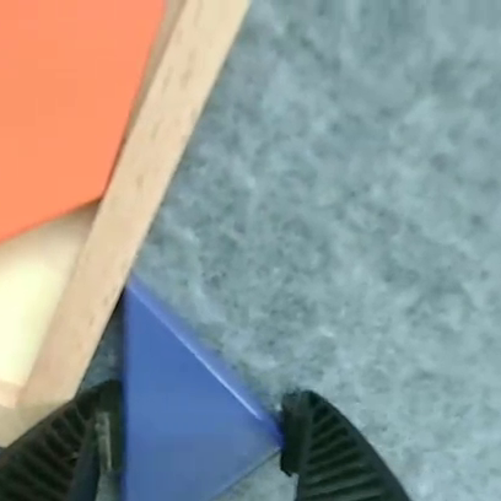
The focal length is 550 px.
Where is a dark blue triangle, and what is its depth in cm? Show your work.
Location: (174, 424)
Endpoints: (123, 419), (279, 420)
Span in the image = sqrt((279 - 123)^2 + (420 - 419)^2) = 156 px
Actual span ≈ 3.1 cm
Depth = focal length * actual span / span in the image = 550 * 3.1 / 156 = 10.9 cm
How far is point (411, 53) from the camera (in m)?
0.10
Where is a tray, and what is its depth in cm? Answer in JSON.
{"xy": [133, 209], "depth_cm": 9.8}
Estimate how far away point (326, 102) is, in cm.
10.1
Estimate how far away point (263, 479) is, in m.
0.13
